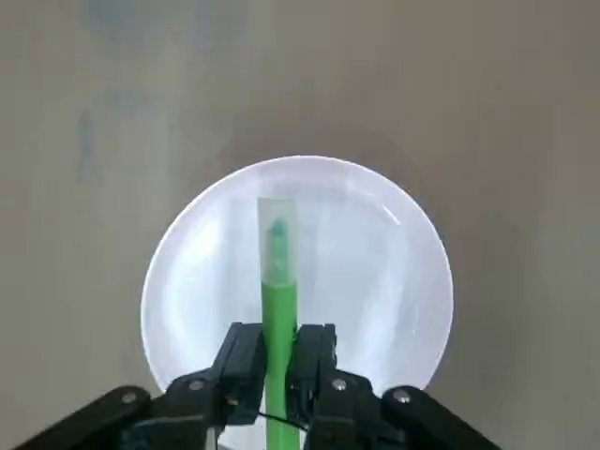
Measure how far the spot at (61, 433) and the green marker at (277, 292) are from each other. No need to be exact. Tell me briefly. Around 70 millimetres.
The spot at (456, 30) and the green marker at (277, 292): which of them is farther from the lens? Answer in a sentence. The spot at (456, 30), it's more distant.
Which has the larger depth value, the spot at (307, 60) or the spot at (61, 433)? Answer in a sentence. The spot at (307, 60) is further away.
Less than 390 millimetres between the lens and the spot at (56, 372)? Yep
